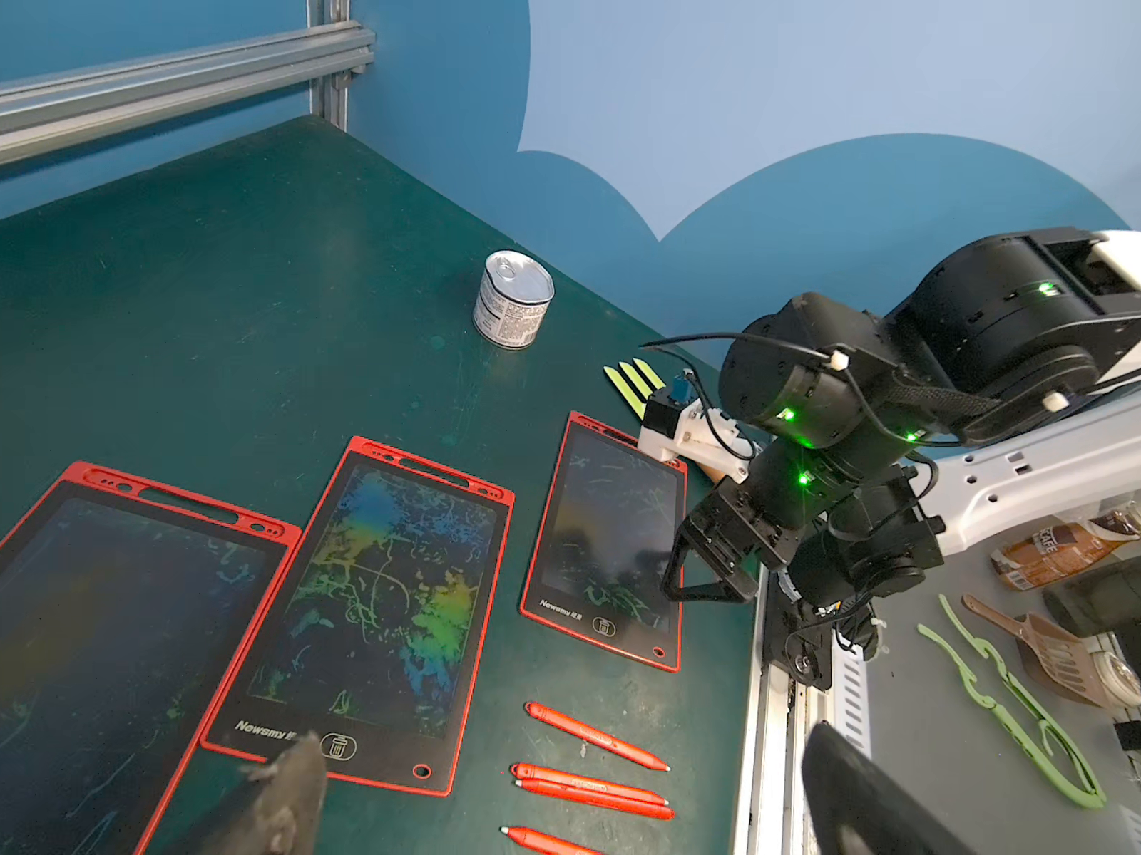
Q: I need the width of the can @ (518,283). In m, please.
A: 0.070
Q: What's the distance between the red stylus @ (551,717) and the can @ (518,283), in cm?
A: 36.8
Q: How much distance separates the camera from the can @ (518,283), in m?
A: 0.482
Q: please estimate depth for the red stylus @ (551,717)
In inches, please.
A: 13.3
